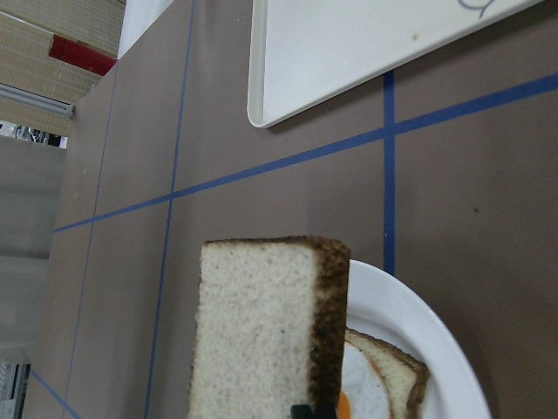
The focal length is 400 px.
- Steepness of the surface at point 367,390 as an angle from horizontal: 10°
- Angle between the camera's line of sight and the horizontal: 39°
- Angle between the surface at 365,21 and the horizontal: 1°
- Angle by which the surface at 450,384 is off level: 27°
